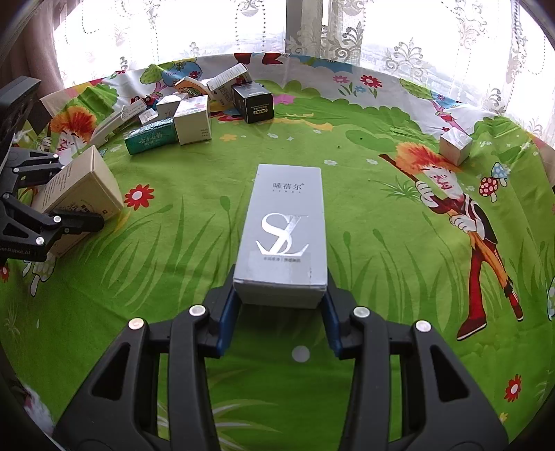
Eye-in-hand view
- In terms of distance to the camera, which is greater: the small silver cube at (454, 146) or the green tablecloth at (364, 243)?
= small silver cube
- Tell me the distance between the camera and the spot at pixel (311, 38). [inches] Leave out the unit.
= 12.8
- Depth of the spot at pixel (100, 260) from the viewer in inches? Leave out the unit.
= 4.9
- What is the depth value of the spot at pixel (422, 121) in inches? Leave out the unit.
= 11.6
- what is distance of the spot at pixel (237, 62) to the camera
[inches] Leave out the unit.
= 13.9
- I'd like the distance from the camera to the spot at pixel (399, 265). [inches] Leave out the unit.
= 5.2
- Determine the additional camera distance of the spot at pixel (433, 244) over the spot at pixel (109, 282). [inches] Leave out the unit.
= 1.1
